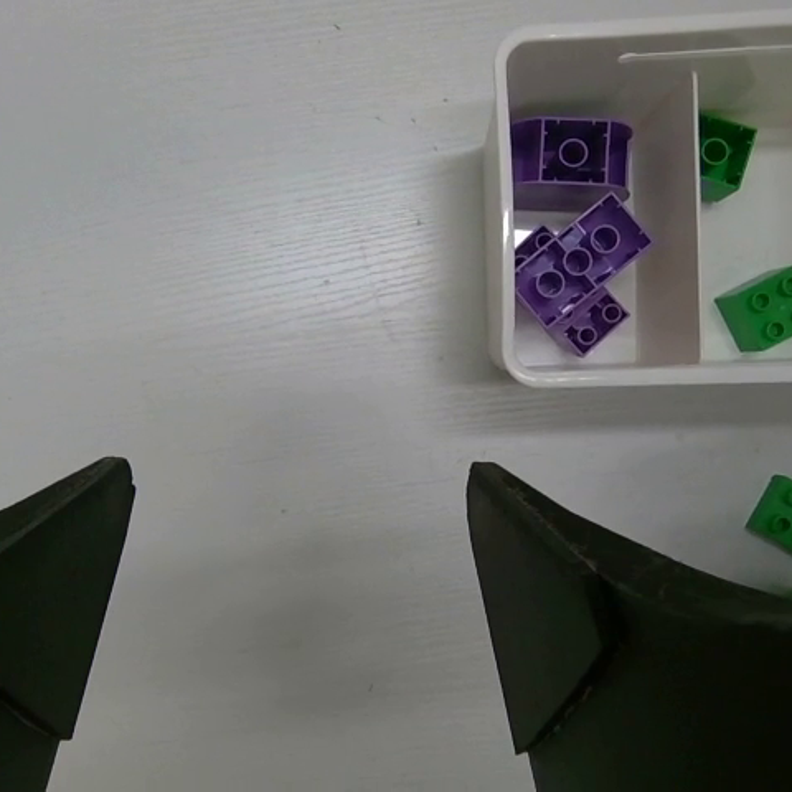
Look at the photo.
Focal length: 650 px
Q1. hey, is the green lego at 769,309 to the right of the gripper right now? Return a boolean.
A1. true

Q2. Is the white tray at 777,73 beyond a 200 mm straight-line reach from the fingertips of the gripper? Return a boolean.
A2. true

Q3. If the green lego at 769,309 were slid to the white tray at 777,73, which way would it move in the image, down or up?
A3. up

